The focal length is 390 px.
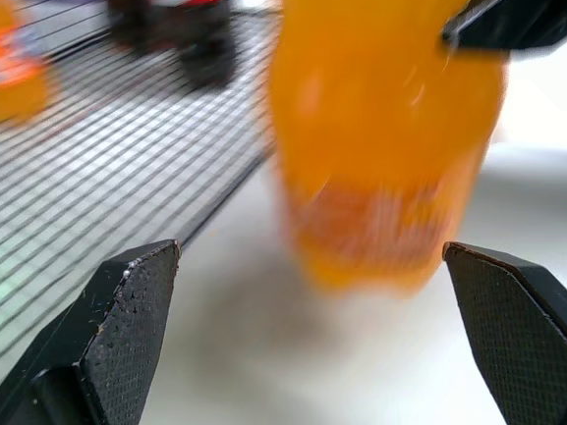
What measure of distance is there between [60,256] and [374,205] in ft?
0.585

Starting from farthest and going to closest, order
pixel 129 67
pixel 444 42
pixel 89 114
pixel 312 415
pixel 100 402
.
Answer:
pixel 129 67, pixel 89 114, pixel 312 415, pixel 444 42, pixel 100 402

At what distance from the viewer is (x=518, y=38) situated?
0.264 feet

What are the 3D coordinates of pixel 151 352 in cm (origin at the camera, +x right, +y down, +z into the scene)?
(-2.8, 3.0, 8.2)

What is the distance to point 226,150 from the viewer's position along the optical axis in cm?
26.0

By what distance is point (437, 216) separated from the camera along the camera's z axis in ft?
0.369

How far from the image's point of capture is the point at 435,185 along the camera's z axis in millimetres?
105

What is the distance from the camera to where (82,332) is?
0.059 meters

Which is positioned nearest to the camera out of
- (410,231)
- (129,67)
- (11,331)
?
(410,231)

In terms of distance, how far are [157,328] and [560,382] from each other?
7.7 cm

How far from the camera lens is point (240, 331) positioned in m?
0.165

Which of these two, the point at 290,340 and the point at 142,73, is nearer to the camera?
the point at 290,340

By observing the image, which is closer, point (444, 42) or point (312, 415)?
point (444, 42)

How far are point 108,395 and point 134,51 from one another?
394 mm

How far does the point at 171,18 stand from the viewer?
313mm

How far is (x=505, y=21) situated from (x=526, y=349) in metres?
0.064

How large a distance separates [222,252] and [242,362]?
59 mm

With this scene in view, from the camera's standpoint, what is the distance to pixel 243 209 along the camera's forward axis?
0.715 ft

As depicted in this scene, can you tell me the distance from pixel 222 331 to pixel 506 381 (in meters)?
0.116

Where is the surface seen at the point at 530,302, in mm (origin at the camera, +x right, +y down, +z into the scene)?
(44, 16, 69)

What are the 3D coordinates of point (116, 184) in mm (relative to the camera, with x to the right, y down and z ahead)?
(-107, -18, 246)

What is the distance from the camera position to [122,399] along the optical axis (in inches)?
2.62

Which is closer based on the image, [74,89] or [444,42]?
[444,42]
